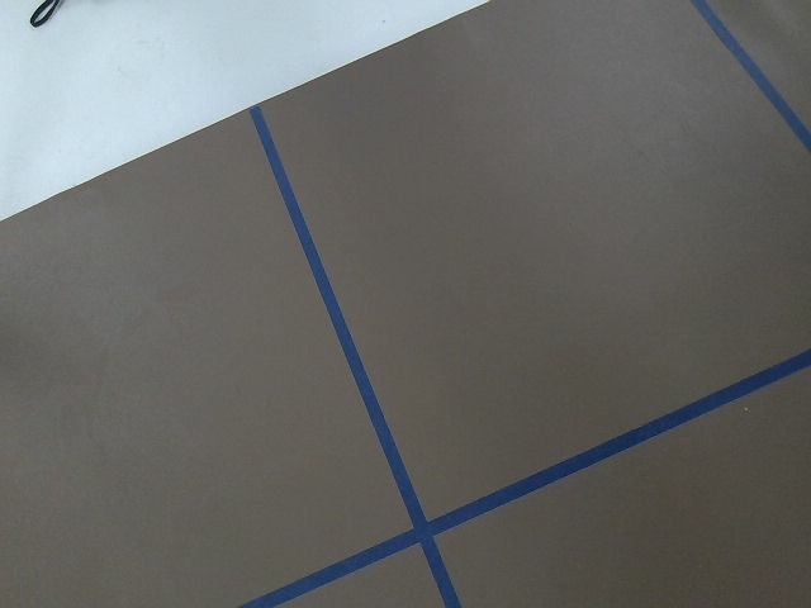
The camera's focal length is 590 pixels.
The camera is 44 centimetres above the table.
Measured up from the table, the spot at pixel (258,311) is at 0 centimetres.
